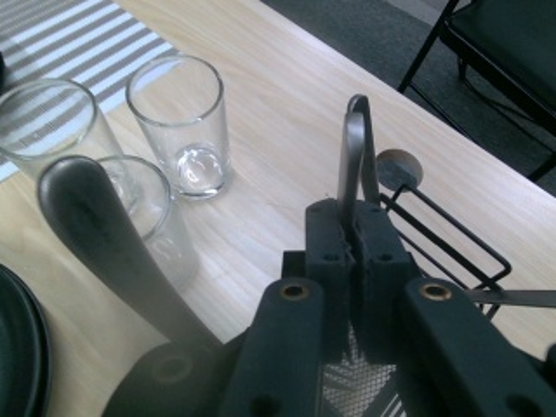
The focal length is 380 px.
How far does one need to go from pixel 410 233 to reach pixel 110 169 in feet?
0.801

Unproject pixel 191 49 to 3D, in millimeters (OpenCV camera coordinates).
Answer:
(-94, -175, 424)

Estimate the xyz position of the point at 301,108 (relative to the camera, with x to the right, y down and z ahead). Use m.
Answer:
(0.025, -0.104, 0.390)

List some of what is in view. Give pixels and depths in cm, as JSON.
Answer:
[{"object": "metal utensil", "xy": [353, 152], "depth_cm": 8.8}]

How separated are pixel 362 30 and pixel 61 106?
1.350 metres

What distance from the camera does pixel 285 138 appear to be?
0.373 meters

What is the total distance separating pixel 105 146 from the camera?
0.847 feet

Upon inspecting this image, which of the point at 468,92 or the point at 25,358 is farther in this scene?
the point at 468,92

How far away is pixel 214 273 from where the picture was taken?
0.312 meters

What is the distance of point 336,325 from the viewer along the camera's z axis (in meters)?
0.079

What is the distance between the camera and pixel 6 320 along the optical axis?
271 millimetres

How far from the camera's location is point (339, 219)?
10.0 centimetres

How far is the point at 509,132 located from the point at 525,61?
0.520 meters

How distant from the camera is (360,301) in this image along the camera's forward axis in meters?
0.082

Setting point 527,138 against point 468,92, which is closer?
point 527,138

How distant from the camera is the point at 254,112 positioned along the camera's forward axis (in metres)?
0.387

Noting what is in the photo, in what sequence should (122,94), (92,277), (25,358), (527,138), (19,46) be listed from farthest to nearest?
(527,138)
(19,46)
(122,94)
(92,277)
(25,358)

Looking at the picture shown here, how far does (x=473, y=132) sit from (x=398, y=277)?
1322 mm
